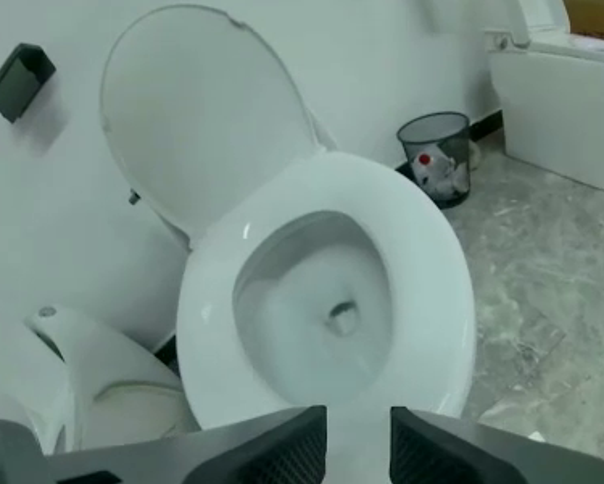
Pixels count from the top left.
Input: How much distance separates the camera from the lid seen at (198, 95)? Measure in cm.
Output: 42.7
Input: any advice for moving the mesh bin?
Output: keep it upright so nothing spills
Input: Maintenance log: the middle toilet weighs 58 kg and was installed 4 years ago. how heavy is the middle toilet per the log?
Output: 58 kg
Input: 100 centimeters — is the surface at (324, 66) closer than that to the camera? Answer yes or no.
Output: yes
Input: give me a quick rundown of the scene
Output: A white toilet with its lid raised fills the middle of the view, with the dark gripper fingers at the bottom edge. A dark mesh bin with crumpled waste stands by the wall, and more white fixtures are partly visible to the left and right. The floor is grey with a marbled pattern and the wall is plain white.
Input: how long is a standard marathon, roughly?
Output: about 42.2 km
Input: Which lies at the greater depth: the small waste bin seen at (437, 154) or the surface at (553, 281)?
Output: small waste bin seen at (437, 154)
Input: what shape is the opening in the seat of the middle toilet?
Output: roughly oval
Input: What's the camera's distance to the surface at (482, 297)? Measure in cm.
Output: 49.4
